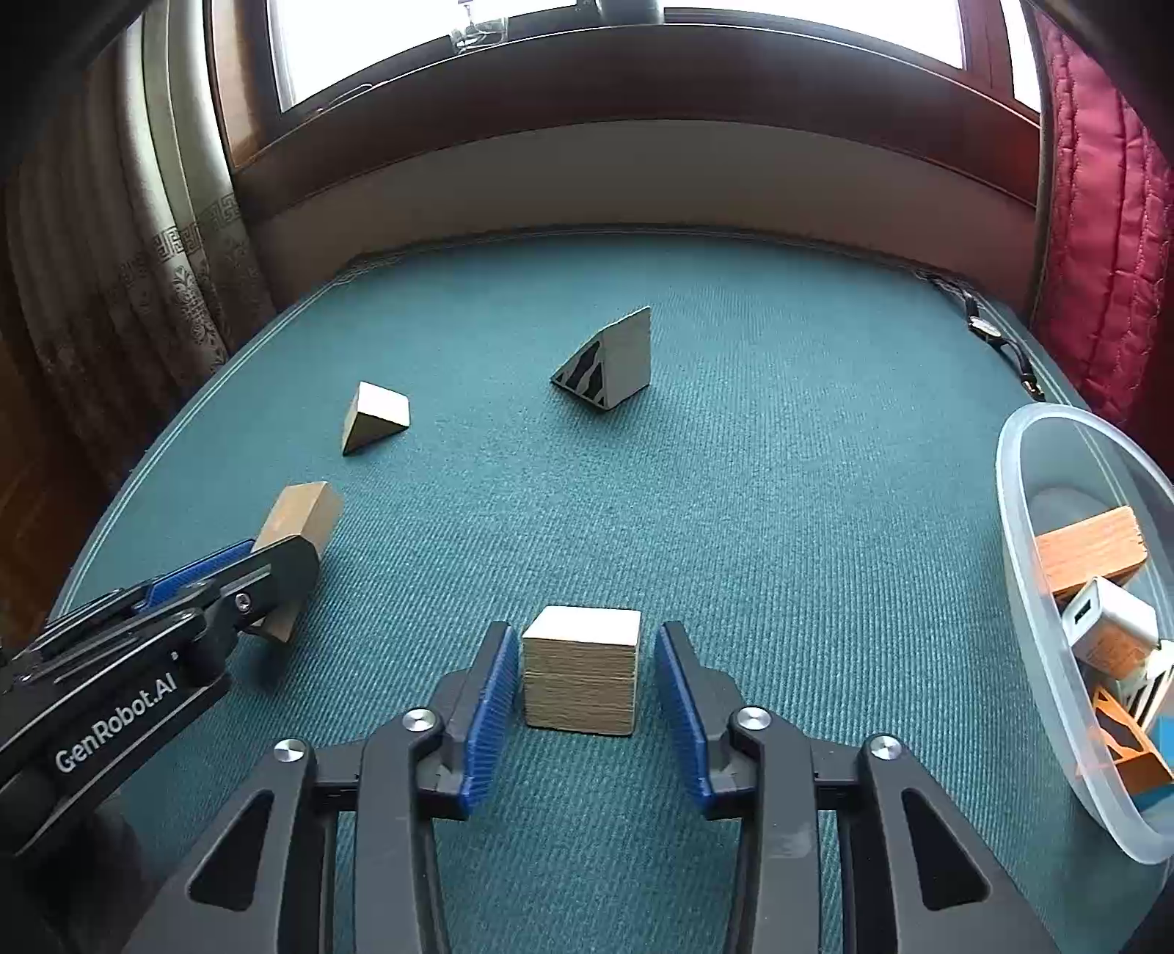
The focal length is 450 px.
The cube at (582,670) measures 3.0 cm across.
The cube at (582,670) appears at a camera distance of 11.1 cm.
